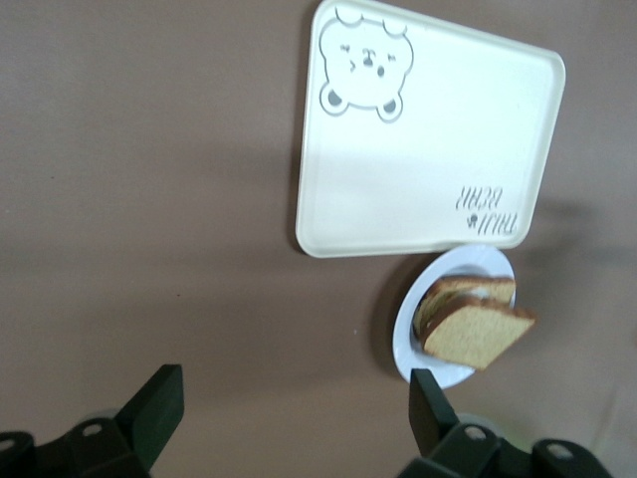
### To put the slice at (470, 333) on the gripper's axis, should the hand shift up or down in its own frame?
Go down.

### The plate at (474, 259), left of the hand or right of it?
I'd say right.

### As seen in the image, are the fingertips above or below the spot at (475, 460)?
In the image, the fingertips are above the spot at (475, 460).

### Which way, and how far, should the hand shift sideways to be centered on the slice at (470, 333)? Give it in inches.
About 8.0 in to the right.

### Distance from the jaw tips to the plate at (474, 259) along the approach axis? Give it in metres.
0.356 m along the approach axis.

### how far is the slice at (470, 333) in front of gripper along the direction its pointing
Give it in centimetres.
I'd say 32.9 cm.

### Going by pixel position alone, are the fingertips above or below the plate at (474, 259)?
In the picture, the fingertips are below the plate at (474, 259).

